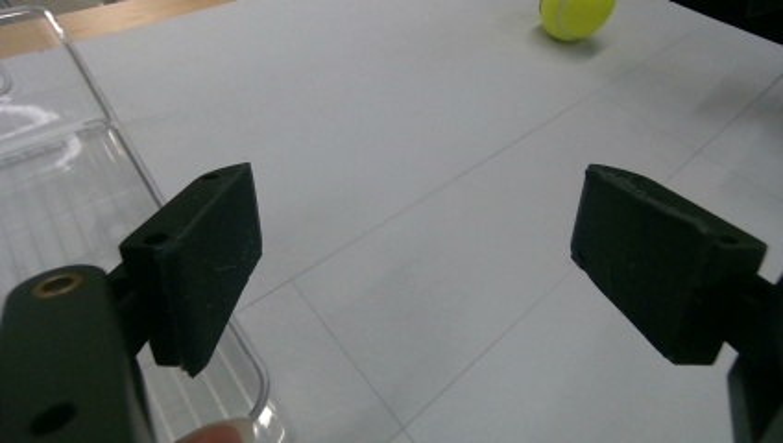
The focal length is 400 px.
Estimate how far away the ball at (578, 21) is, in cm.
35.2
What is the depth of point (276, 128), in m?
0.283
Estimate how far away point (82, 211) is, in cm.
22.7
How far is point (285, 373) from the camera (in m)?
0.183
